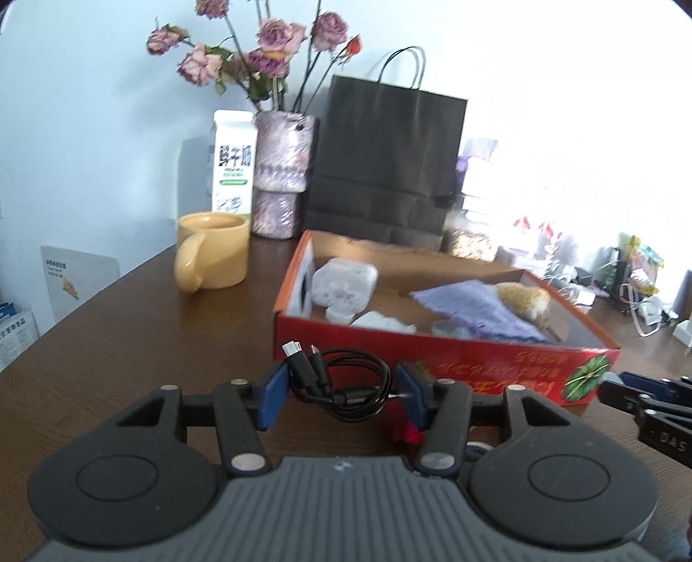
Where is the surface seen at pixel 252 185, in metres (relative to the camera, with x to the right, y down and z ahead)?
(-0.167, -0.189, 0.555)

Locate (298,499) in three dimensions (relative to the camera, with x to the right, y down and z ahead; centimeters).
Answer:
(-0.8, 3.8, 4.8)

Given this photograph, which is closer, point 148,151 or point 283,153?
point 283,153

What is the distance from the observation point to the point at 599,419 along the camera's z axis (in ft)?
0.772

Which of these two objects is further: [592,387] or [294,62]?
[294,62]

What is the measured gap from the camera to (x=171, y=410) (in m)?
0.077

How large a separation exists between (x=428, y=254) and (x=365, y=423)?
265 mm

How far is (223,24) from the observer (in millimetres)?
509

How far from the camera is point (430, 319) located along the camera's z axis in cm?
38.9

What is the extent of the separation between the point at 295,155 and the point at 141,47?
0.579m

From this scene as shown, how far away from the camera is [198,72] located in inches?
15.02

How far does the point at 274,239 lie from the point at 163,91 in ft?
1.614

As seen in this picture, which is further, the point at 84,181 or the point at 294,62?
the point at 84,181

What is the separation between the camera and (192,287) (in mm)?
333

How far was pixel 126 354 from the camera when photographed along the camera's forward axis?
0.776 ft

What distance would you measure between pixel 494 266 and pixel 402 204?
214 mm

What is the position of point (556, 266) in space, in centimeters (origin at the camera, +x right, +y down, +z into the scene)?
(51.8, -5.5, 66.4)

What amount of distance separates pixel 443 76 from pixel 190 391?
70.4 centimetres

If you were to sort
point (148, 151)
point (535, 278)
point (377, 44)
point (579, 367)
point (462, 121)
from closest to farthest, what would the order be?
1. point (579, 367)
2. point (535, 278)
3. point (462, 121)
4. point (377, 44)
5. point (148, 151)

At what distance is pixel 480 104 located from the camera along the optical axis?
1.869 feet

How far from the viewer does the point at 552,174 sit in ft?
2.014

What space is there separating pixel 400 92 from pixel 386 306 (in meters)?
0.391

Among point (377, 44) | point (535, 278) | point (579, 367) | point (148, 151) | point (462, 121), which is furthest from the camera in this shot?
point (148, 151)
